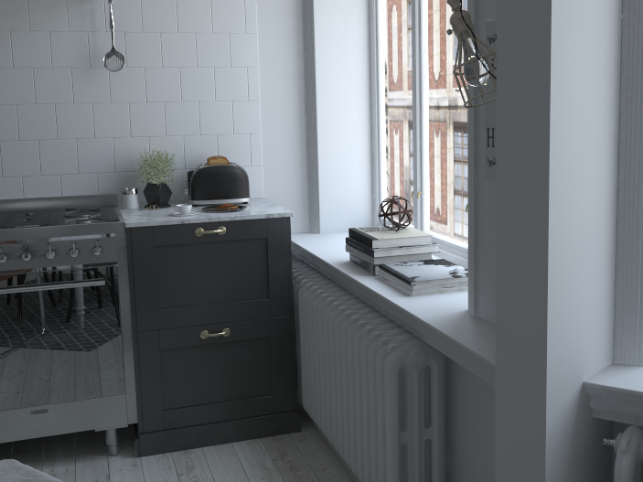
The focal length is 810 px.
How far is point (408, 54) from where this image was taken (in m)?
3.81

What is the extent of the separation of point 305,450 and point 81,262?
126cm

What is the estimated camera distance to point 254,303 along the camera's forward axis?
367 cm

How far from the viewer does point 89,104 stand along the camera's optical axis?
3930mm

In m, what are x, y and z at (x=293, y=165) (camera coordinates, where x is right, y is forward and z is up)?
(-0.15, 4.26, 0.40)

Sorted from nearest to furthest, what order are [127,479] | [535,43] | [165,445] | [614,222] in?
[535,43], [614,222], [127,479], [165,445]

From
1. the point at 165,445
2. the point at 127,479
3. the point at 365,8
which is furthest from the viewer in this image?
the point at 365,8

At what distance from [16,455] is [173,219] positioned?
4.15 ft

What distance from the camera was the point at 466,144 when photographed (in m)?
3.30

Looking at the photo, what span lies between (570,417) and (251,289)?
2.00 m

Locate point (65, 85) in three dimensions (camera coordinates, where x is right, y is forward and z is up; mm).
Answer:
(-1201, 3886, 732)

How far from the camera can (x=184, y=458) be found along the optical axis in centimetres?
358

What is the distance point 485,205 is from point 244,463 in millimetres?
1714

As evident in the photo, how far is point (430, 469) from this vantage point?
2844 mm

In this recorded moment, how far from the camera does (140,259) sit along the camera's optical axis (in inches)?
138

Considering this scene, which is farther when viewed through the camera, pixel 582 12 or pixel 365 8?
pixel 365 8

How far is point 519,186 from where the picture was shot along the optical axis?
1.76 metres

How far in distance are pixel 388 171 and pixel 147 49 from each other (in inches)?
52.3

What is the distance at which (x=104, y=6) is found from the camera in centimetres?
388

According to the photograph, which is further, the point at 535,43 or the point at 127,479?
the point at 127,479

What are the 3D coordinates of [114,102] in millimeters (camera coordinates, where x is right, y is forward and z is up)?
(-991, 3961, 665)

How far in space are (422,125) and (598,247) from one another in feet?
6.04
